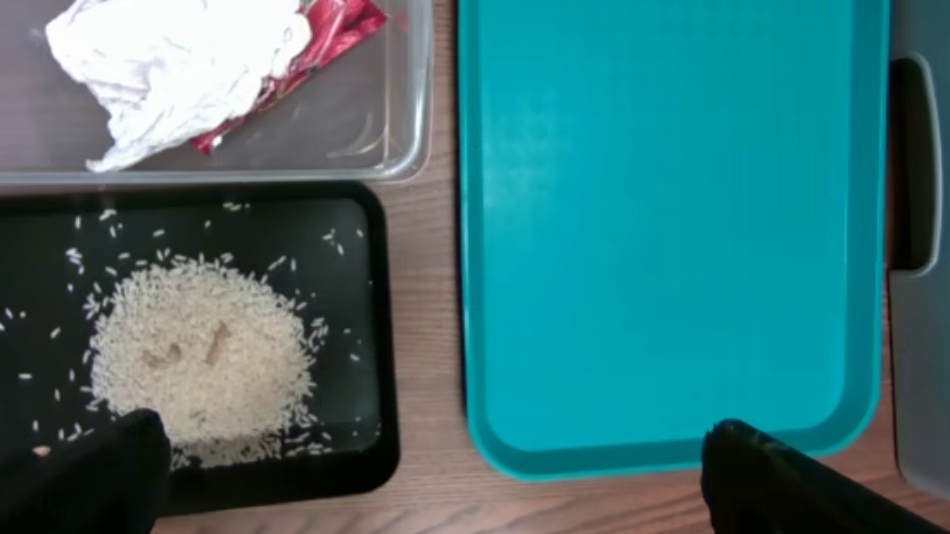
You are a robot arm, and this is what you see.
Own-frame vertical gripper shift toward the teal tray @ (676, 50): Up
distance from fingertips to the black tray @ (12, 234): 35 cm
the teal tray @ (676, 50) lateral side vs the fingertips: Right
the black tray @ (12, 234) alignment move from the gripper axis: Left by 26 cm, then down by 7 cm
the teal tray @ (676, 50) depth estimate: 38 cm
